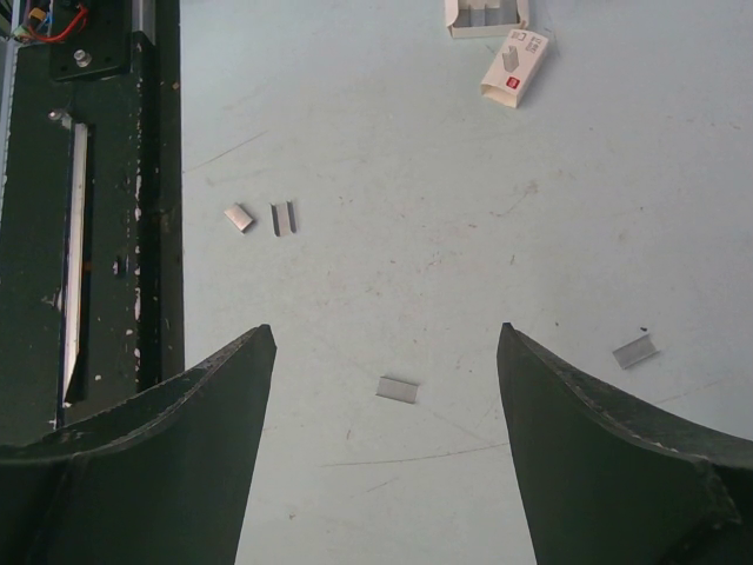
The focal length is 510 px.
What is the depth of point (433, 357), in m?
0.346
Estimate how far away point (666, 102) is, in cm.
37.4
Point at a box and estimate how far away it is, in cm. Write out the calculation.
Position in the image: (521, 53)
Edges: (496, 101), (532, 33)
Size in the image = √((532 - 496)² + (101 - 33)²) = 77 px
Actual size ≈ 5.7 cm
Distance from the camera = focal length · actual size / size in the image = 510 · 5.7 / 77 = 37.8 cm
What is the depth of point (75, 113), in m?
0.429
